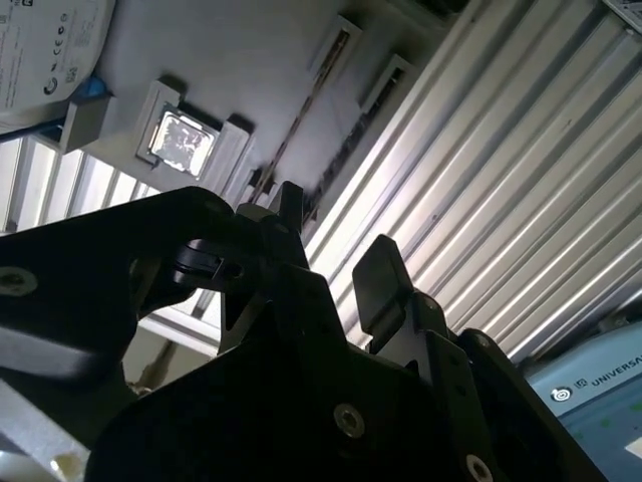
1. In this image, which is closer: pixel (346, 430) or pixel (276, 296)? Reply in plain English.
Of pixel (346, 430) and pixel (276, 296), the one in front from the camera's view is pixel (346, 430).
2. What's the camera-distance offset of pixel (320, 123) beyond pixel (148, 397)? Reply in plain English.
Seen from the camera, pixel (320, 123) lies further off than pixel (148, 397) by about 190mm.
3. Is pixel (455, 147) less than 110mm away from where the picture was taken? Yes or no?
no
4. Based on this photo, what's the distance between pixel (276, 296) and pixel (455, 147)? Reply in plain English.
The distance from pixel (276, 296) to pixel (455, 147) is 216mm.
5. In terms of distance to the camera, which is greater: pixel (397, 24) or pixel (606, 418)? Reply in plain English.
Of pixel (397, 24) and pixel (606, 418), the one farther from the camera is pixel (606, 418).
